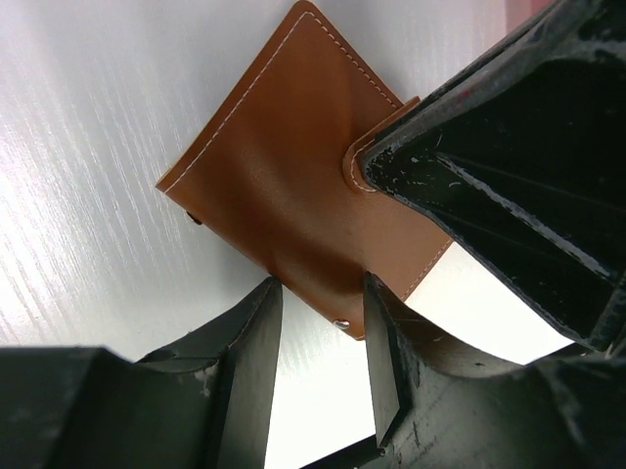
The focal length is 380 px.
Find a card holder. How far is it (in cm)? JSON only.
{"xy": [268, 176], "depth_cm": 13.1}
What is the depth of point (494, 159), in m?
0.086
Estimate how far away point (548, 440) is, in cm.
3.2
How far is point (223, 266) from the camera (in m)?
0.141
